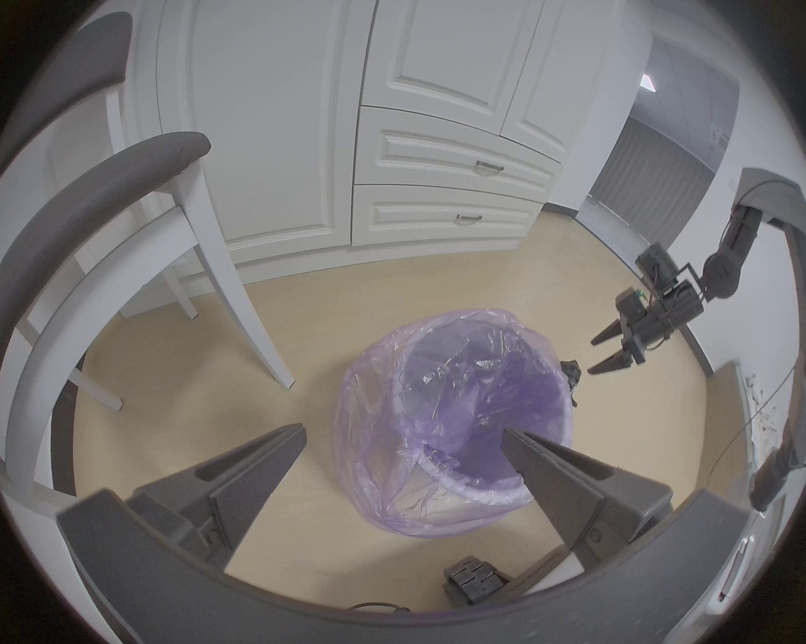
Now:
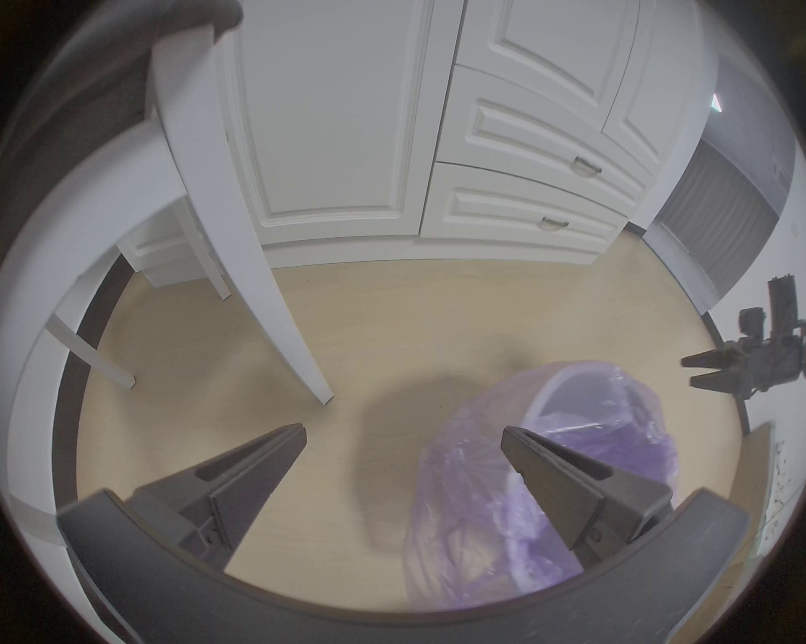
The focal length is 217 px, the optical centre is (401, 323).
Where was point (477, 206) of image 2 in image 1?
[395, 214]
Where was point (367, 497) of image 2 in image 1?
[332, 456]
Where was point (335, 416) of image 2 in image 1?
[298, 396]
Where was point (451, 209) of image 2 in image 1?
[374, 220]
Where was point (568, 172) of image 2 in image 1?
[472, 174]
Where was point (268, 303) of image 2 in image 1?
[241, 301]
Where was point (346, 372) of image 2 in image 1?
[303, 361]
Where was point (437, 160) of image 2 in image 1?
[356, 183]
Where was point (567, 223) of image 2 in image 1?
[480, 216]
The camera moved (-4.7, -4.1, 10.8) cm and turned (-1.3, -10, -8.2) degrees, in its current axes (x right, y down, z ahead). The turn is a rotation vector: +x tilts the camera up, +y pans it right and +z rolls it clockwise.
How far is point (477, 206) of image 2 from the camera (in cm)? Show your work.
Same point in image 1: (395, 214)
Lens distortion: too large to triangulate
Depth by eye ~ 45.2 cm
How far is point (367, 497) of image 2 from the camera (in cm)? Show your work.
Same point in image 1: (332, 456)
Lens distortion: too large to triangulate
Depth by eye ~ 27.2 cm
